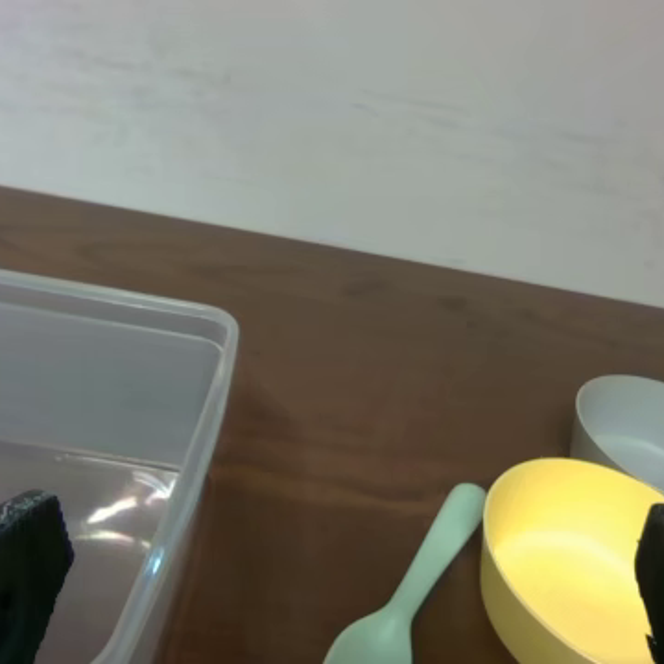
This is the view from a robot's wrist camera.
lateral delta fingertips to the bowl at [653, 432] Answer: right by 209 mm
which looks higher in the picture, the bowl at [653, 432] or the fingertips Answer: the bowl at [653, 432]
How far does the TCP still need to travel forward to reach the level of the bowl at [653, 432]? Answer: 268 mm
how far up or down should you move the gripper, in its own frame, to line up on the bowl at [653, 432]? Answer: down by 160 mm
